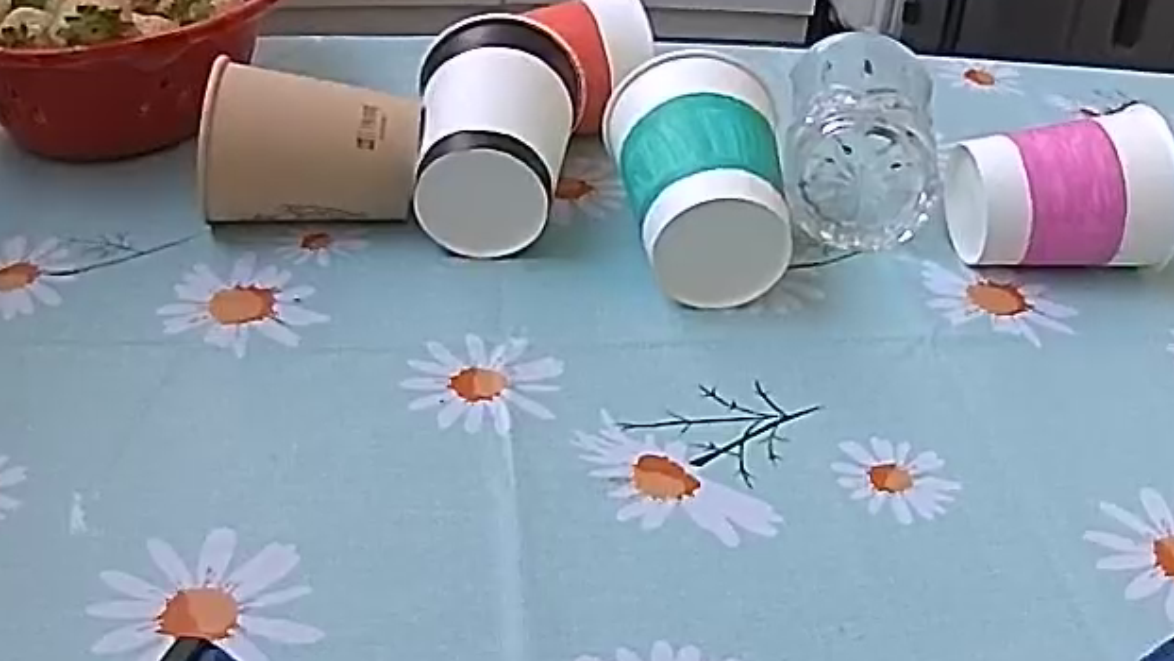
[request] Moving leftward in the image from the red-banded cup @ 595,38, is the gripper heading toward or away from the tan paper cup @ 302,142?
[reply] Toward
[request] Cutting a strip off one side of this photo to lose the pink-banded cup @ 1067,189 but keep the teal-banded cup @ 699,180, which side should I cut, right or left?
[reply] Right
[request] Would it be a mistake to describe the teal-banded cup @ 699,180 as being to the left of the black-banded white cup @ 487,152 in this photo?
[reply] Yes
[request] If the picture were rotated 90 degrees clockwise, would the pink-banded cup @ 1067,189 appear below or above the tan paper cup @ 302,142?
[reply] Below
